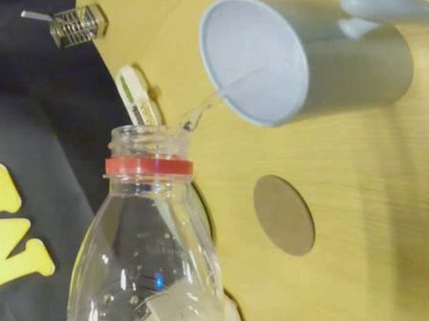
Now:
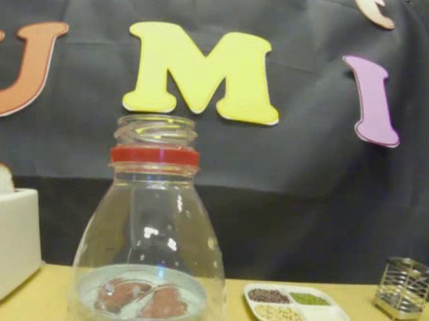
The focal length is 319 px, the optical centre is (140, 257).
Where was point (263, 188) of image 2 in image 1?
hidden
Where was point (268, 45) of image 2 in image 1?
hidden
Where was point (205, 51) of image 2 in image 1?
hidden
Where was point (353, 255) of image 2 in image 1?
hidden
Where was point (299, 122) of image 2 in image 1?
hidden
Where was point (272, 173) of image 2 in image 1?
hidden
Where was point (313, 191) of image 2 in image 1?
hidden
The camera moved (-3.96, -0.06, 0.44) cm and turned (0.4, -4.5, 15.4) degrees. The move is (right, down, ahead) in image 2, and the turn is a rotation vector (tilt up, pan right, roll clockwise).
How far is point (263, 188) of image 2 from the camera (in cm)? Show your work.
Same point in image 1: hidden, so can't triangulate
Estimated depth ≈ 71.9 cm
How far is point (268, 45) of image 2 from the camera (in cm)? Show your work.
Same point in image 1: hidden, so can't triangulate
Estimated depth ≈ 61.3 cm
